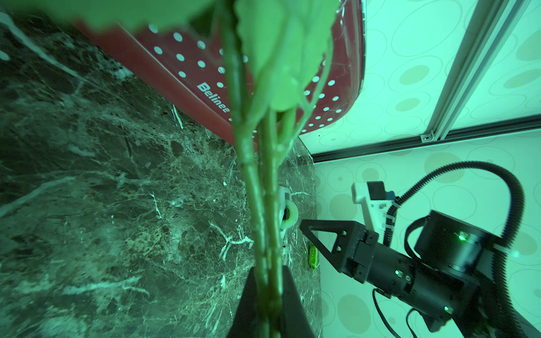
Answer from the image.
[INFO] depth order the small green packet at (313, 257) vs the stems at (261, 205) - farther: small green packet
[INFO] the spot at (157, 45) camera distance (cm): 14.8
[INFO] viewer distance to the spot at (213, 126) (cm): 23.5
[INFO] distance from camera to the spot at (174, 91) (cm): 18.3
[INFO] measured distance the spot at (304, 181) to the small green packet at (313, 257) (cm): 21.8
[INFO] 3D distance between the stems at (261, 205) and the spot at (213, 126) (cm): 19.3
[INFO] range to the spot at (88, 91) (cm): 14.7
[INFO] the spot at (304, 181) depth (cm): 63.0
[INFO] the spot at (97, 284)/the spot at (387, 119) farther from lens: spot at (387, 119)
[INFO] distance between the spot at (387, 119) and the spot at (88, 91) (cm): 70.8
